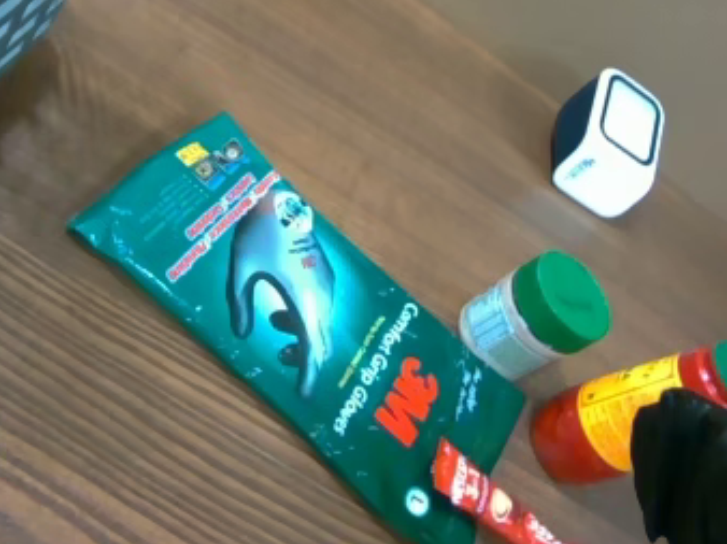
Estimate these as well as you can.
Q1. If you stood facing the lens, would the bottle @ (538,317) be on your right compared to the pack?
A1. no

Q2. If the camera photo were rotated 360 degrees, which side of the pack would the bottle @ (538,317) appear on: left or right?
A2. right

